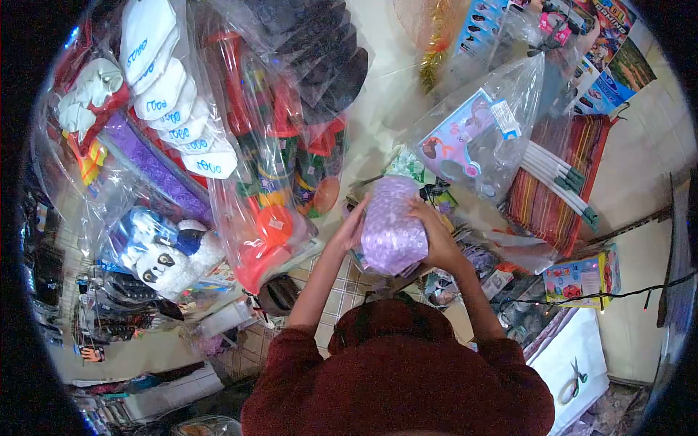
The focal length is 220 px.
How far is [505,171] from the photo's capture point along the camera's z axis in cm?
36.0

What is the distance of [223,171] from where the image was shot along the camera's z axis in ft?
0.706

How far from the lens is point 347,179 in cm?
80.7

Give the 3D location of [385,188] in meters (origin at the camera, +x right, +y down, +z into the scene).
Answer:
(0.050, -0.063, 0.506)

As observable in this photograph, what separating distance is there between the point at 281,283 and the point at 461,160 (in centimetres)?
124.1

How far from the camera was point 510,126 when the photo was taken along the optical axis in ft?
0.923

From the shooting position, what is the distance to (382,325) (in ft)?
1.646

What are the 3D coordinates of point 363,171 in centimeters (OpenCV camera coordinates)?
(-0.1, -16.4, 81.7)

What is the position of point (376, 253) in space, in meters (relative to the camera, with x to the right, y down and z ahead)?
(0.022, 0.065, 0.386)

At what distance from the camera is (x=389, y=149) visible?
0.772 m

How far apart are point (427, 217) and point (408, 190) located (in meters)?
0.129

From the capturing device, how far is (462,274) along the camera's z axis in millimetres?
370

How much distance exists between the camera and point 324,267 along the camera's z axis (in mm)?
440

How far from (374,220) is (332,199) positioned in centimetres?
10.3

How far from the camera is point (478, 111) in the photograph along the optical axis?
31.5cm
